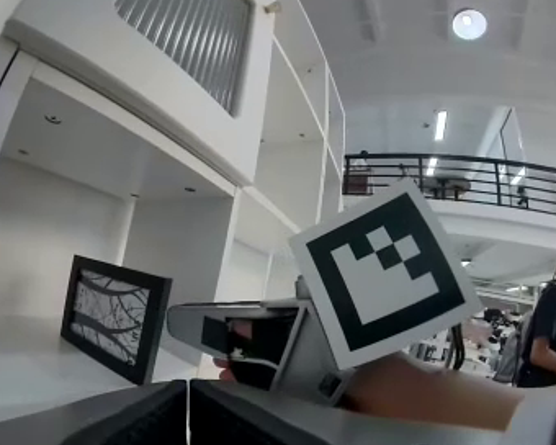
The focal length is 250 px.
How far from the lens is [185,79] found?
0.211 m

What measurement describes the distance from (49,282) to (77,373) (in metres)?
0.205

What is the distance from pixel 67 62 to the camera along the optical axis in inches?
4.56

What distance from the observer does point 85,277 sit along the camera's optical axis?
0.221 meters

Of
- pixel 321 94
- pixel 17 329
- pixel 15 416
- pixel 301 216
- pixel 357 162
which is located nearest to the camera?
pixel 15 416

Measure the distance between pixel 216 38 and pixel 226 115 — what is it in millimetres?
100

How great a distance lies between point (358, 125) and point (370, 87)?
741 millimetres

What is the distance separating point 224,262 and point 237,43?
0.295m

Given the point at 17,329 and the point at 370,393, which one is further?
the point at 17,329

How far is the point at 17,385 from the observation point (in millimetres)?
91

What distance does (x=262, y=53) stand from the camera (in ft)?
1.184

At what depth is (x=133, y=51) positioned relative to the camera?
15.6cm

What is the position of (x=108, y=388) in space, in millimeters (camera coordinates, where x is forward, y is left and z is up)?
(151, 140, -148)

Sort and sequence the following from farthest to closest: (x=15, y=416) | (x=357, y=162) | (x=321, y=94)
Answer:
(x=357, y=162) > (x=321, y=94) > (x=15, y=416)

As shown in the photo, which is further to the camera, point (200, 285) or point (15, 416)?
point (200, 285)

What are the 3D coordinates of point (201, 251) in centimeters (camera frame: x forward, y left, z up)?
(31.9, 10.0, -3.8)

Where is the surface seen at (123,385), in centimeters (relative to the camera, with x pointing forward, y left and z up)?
(16.6, 13.4, -15.3)

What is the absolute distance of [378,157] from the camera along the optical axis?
4966 mm

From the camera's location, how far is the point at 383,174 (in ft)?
15.786

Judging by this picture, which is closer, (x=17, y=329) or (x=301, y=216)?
(x=17, y=329)

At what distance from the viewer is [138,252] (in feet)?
1.208

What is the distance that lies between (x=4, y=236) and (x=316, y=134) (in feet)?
2.511

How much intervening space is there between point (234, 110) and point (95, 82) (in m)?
0.176
